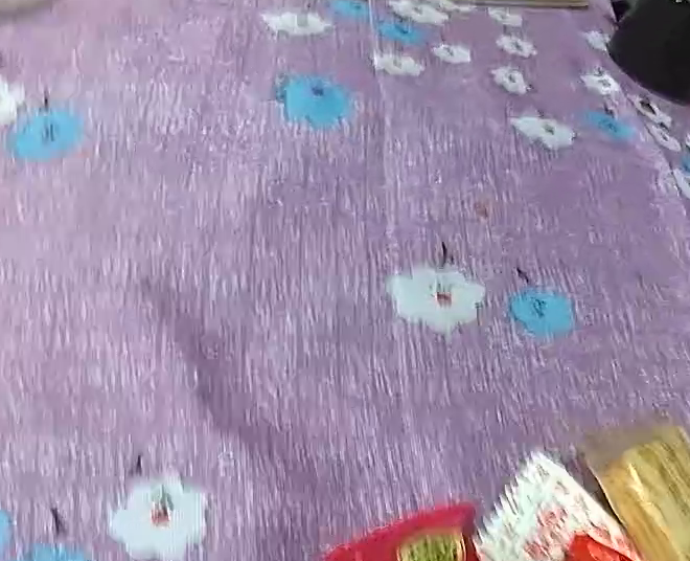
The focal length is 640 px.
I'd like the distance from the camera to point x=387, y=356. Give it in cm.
16.0 centimetres.

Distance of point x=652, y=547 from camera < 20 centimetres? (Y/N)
Y.

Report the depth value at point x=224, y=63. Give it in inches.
8.8 inches.

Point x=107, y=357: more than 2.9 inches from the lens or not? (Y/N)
Y.

